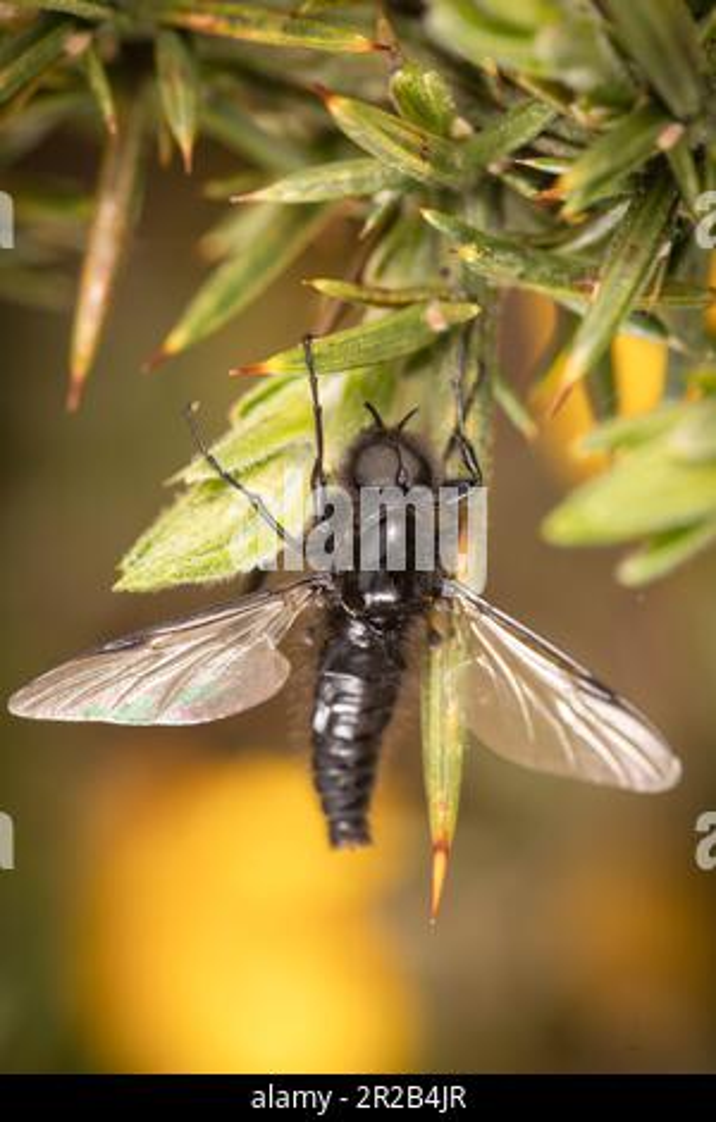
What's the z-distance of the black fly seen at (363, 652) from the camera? Maybe 6.2 centimeters.
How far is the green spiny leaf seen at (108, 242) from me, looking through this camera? Around 5.8 centimeters.
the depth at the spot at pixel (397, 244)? The camera is 5.3 centimeters from the spot at pixel (397, 244).
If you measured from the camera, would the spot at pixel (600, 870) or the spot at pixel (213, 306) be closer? Going with the spot at pixel (213, 306).
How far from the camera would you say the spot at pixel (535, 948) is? 8.0 centimeters or so.
